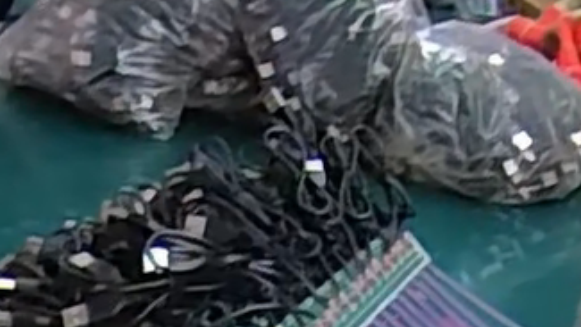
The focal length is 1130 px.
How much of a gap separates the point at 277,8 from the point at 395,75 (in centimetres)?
13.0

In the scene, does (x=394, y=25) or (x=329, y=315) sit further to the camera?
(x=394, y=25)

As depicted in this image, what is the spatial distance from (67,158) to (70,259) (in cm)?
43.7

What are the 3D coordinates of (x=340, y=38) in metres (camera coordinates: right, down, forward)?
(0.046, -0.115, 1.037)

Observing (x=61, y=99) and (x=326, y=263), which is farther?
(x=61, y=99)

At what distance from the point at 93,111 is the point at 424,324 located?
1.621 feet

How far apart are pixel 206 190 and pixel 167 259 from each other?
89 mm

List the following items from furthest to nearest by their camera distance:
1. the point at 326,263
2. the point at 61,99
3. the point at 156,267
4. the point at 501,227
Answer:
the point at 61,99
the point at 501,227
the point at 326,263
the point at 156,267

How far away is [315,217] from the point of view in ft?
2.149

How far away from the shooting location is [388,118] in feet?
3.292

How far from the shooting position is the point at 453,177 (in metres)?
1.002

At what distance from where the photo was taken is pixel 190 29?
105.1cm

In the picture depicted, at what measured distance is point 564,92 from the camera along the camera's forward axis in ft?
3.387

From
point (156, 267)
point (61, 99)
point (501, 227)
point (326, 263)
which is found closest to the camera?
point (156, 267)

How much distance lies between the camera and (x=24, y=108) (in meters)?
1.138

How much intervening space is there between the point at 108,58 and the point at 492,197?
363mm

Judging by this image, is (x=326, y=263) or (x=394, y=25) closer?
(x=326, y=263)

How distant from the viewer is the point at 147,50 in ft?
3.418

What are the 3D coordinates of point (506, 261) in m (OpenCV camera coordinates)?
(0.199, 0.090, 1.050)

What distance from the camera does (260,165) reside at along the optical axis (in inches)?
27.64

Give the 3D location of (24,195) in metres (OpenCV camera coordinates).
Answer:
(-0.204, 0.024, 0.869)

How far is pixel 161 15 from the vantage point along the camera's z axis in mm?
1041

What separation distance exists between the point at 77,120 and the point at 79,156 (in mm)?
49
